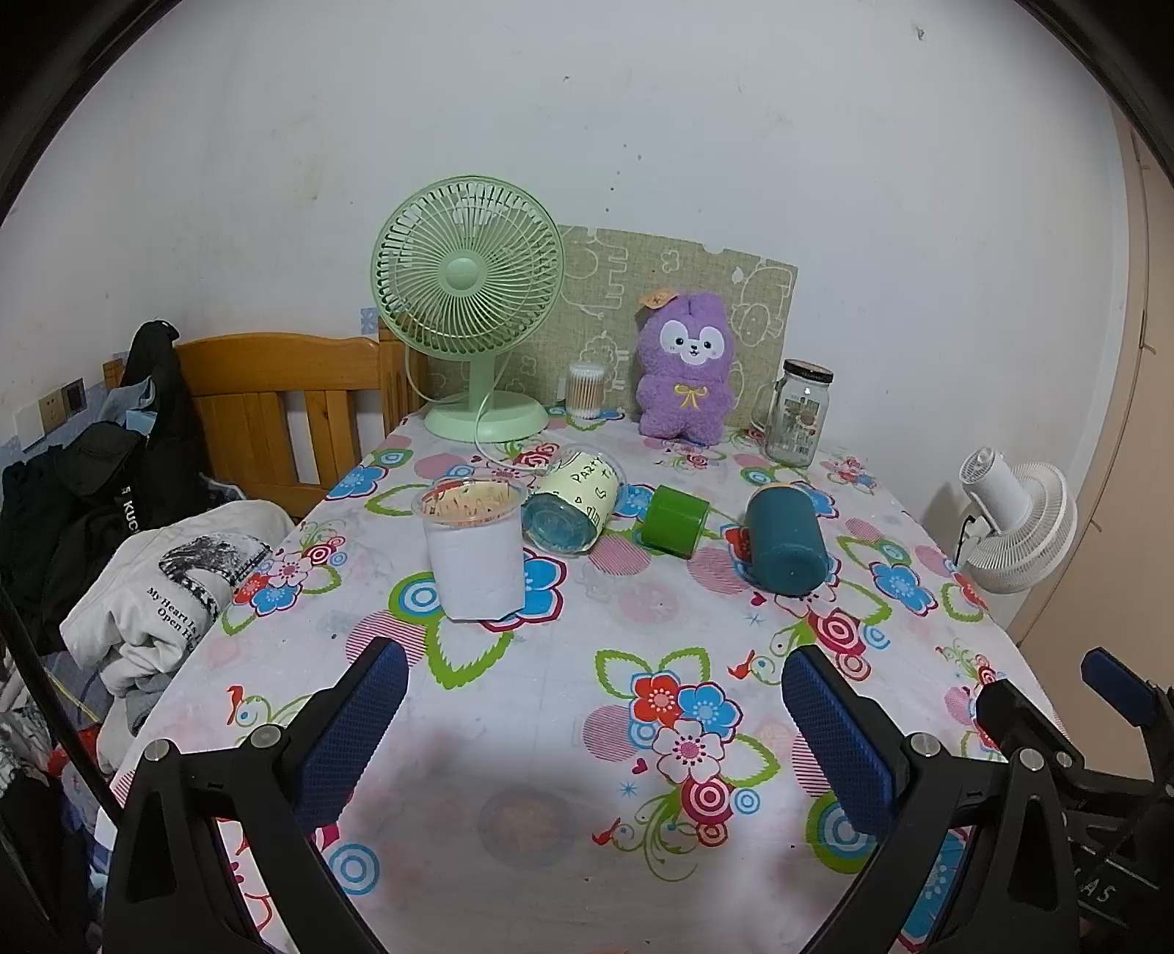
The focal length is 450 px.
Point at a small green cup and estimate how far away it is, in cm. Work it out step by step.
Location: (674, 518)
Endpoints: (663, 550), (683, 493)
Span in pixels = sqrt((683 - 663)**2 + (550 - 493)**2) = 60 px
Real span ~ 5.0 cm
Depth = focal length * real span / span in pixels = 450 * 5.0 / 60 = 37.5 cm
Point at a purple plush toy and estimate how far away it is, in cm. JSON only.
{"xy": [687, 339], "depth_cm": 57.6}
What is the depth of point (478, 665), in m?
0.262
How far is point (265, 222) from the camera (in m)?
0.513
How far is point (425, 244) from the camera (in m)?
0.395
